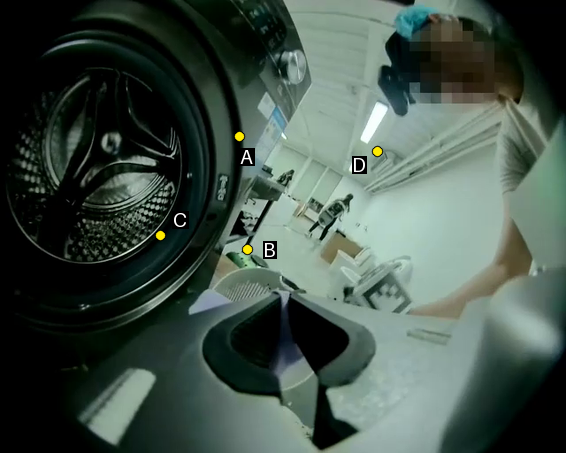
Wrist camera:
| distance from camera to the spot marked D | 96.8 inches |
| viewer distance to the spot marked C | 8.9 inches |
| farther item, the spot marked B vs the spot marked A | the spot marked B |
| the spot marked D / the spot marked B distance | 133.7 inches |
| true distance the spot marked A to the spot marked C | 10.1 inches |
